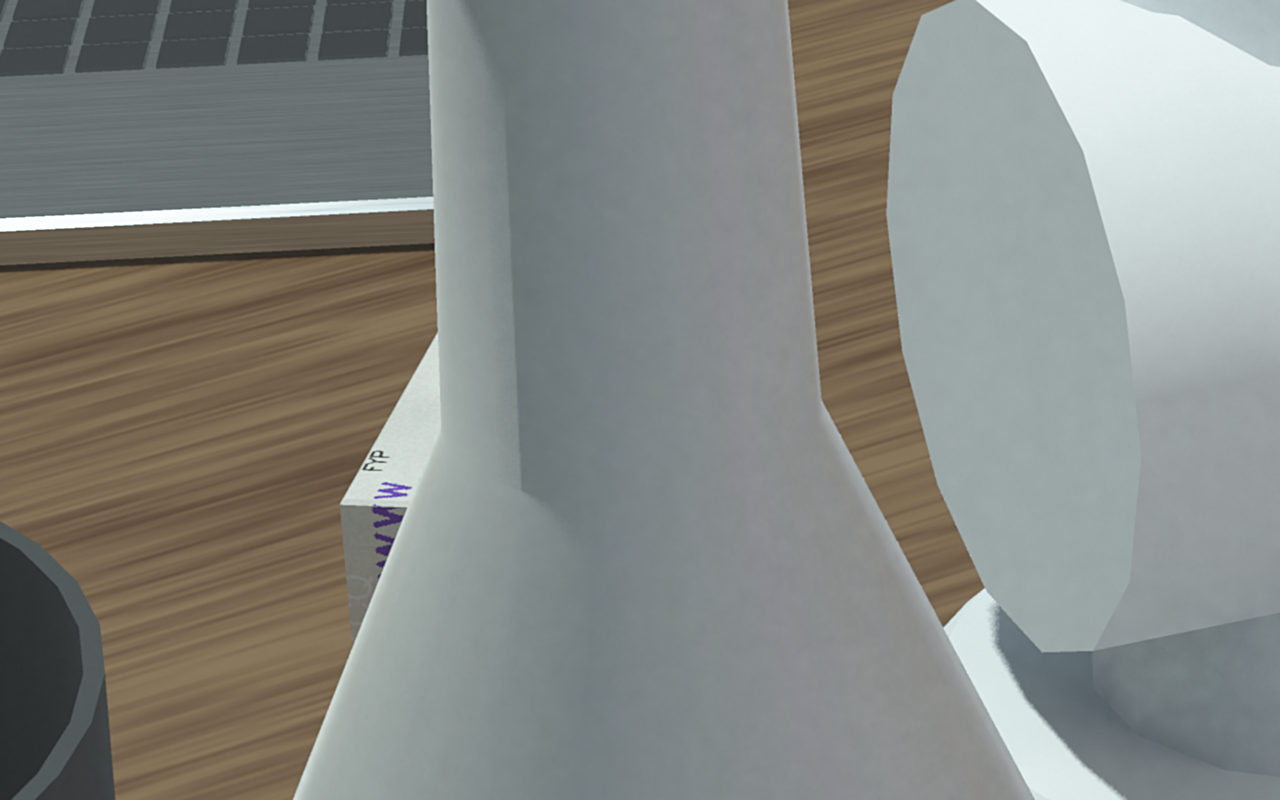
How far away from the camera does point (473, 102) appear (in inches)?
15.08

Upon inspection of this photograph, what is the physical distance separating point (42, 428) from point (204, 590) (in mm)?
86

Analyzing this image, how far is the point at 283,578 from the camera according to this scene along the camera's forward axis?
91.4 cm

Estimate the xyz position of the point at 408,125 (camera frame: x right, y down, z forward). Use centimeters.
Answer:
(-5.2, -6.2, 109.1)

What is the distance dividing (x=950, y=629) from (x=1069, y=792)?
60mm

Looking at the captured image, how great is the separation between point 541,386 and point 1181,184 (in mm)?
324

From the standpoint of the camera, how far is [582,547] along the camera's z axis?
39.2cm

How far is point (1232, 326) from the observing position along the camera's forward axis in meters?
0.698

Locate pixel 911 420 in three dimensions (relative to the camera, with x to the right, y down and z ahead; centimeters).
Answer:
(5.4, 0.4, 96.3)

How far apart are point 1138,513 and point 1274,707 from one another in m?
0.060

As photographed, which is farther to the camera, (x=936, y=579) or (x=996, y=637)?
(x=936, y=579)

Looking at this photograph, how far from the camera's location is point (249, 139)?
3.572 feet

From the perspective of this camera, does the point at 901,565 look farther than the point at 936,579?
No

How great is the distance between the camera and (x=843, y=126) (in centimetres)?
110.9

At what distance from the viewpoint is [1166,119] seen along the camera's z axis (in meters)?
0.703

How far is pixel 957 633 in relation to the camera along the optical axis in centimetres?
80.3

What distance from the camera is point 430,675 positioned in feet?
1.310

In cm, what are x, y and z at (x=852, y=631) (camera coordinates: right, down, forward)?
(1.8, 1.9, 39.9)

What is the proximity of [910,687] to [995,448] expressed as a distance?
0.355m

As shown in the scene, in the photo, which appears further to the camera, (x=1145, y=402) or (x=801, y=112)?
(x=801, y=112)

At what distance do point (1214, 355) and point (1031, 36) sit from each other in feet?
0.183

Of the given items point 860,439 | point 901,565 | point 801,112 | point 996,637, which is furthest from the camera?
point 801,112

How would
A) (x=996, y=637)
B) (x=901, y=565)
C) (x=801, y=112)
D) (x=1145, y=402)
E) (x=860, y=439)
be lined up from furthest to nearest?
(x=801, y=112) > (x=860, y=439) > (x=996, y=637) > (x=1145, y=402) > (x=901, y=565)
